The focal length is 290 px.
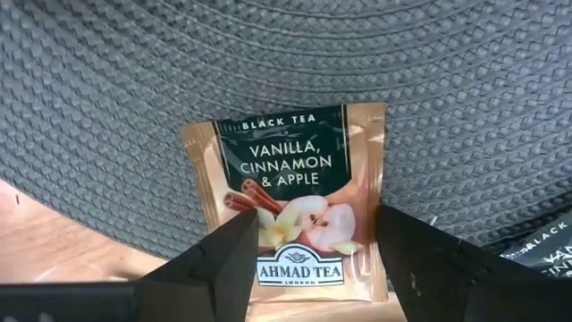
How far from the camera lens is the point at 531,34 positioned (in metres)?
0.08

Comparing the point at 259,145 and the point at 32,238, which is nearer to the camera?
the point at 259,145

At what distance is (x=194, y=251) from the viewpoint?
0.07 metres

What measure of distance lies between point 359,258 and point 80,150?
0.11m

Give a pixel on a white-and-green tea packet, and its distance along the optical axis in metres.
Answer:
(295, 180), 0.098 metres

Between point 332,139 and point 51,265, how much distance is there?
134 millimetres

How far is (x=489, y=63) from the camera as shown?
0.08 meters

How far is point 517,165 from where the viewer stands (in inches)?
3.61

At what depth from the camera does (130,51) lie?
8.7cm

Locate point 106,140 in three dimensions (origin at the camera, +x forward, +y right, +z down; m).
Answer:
(0.100, -0.063, -0.008)

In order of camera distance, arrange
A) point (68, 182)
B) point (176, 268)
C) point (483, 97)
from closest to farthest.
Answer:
1. point (176, 268)
2. point (483, 97)
3. point (68, 182)

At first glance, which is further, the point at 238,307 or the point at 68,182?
the point at 68,182

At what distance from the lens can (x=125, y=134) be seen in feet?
0.32

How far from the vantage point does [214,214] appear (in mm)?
106

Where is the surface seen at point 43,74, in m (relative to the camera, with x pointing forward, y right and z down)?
(0.093, -0.080, -0.029)

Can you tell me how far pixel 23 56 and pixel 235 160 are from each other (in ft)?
0.24

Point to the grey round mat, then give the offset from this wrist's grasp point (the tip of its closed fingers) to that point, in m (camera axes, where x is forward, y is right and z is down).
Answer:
(269, 63), offset (-0.024, -0.016, -0.049)

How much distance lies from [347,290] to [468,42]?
92mm

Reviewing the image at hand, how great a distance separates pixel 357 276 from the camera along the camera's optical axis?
108 millimetres
